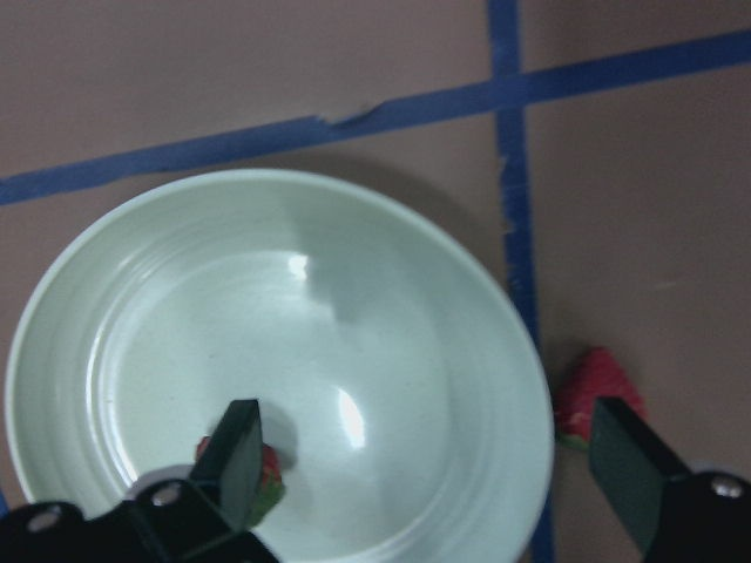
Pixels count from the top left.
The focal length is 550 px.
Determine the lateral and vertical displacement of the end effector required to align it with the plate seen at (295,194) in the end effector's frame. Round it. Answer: Left 4 centimeters and up 6 centimeters.
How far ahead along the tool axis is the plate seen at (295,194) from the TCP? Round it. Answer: 3 centimeters.
